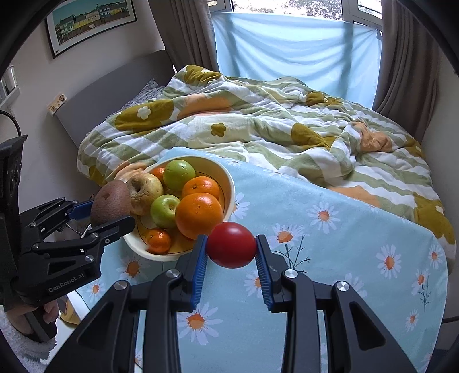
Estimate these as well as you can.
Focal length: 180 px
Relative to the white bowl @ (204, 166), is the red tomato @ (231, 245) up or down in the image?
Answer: down
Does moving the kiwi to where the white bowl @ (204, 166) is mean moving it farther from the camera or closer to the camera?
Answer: farther
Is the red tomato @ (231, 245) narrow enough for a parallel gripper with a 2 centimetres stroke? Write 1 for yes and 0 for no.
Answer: 0
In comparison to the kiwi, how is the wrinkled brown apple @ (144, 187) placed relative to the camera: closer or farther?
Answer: farther
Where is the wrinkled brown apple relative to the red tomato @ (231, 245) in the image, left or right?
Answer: left
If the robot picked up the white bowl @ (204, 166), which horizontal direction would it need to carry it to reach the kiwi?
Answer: left
